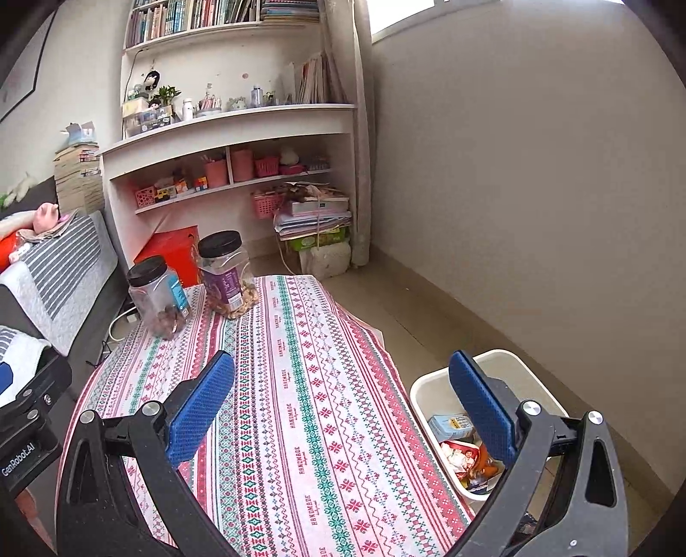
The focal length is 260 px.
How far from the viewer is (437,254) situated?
886mm

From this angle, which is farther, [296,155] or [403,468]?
[296,155]

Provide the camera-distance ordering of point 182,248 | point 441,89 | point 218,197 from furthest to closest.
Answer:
point 218,197 > point 182,248 > point 441,89

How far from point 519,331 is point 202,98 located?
5.239 feet

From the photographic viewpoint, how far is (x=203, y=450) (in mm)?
268

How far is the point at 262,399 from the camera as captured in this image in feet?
1.162

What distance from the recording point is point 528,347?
58.6 cm

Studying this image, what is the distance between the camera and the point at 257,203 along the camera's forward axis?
3.808 ft

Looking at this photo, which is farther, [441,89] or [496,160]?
[441,89]

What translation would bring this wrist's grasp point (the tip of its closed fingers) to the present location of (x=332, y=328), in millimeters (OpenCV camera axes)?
(-21, 56, 365)

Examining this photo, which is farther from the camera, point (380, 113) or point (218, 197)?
point (218, 197)

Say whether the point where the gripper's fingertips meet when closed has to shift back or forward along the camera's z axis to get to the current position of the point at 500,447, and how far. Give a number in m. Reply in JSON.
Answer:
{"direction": "back", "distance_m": 0.070}

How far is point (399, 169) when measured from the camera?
949mm

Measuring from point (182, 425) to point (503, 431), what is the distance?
10.1cm

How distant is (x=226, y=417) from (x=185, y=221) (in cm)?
116.6

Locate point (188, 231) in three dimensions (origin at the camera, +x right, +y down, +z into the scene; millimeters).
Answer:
(-731, -231, 1072)

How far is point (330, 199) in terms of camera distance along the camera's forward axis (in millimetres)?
1063

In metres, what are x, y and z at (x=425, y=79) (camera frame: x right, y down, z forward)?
(0.276, -0.674, 0.662)

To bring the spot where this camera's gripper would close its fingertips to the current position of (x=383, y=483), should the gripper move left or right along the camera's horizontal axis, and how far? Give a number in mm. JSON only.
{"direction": "right", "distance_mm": 45}

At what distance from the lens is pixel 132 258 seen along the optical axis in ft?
2.641

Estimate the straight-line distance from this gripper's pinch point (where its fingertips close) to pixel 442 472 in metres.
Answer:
0.259

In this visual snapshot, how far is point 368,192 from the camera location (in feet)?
3.451

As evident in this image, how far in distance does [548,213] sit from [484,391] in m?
0.615

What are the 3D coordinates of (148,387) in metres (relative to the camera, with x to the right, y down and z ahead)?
(-0.351, 0.195, 0.349)

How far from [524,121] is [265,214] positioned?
1.107 metres

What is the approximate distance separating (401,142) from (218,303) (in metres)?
0.838

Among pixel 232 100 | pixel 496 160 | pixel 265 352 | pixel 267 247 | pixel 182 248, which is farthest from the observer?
pixel 267 247
